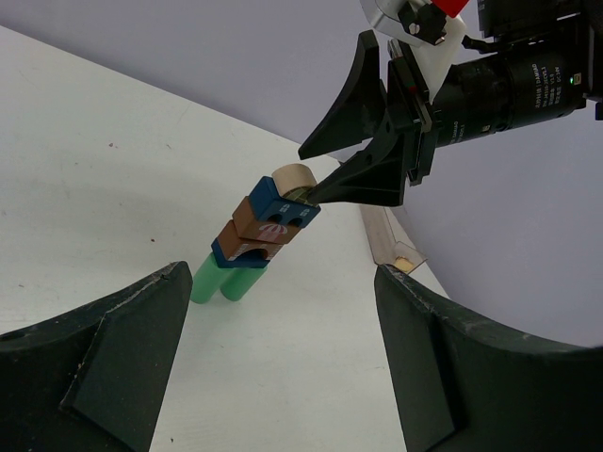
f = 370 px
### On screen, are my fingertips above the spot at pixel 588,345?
yes

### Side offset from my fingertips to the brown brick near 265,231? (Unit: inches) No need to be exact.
left: 1 in

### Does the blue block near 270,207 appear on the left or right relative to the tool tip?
left

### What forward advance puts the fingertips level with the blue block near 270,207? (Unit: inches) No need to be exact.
approximately 5 in

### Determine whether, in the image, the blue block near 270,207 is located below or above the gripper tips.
above

